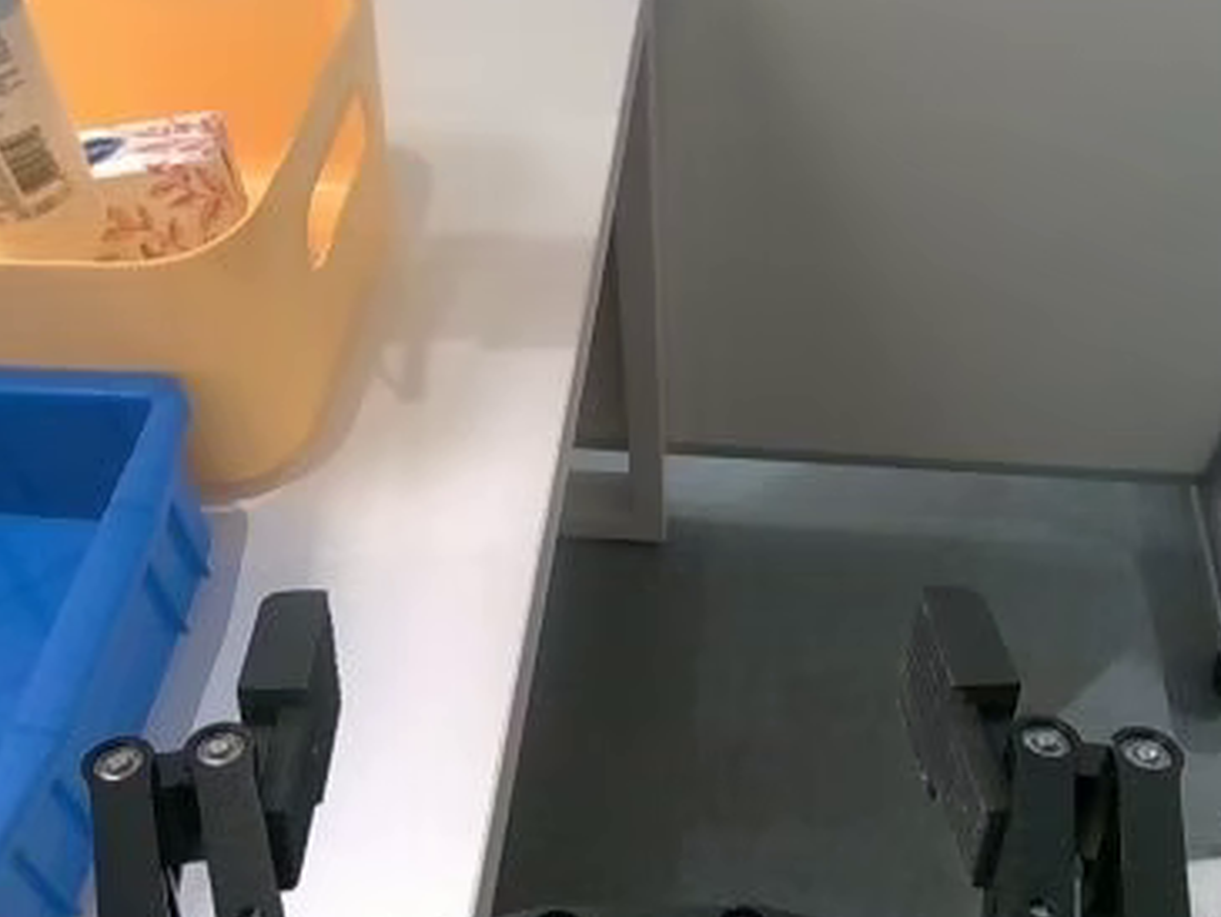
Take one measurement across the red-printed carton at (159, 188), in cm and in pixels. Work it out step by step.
Actual size: about 4.9 cm
Opposite edges: (103, 197), (239, 176)
Size in pixels = sqrt((239 - 103)^2 + (197 - 176)^2) = 138 px
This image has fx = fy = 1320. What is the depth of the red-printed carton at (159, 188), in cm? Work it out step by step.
Depth = focal length * actual size / size in pixels = 1320 * 4.9 / 138 = 46.9 cm
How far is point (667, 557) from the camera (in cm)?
130.8
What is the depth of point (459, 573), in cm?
44.0
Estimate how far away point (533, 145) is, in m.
0.59
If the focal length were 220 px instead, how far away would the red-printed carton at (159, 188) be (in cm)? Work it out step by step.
Depth = focal length * actual size / size in pixels = 220 * 4.9 / 138 = 7.8 cm
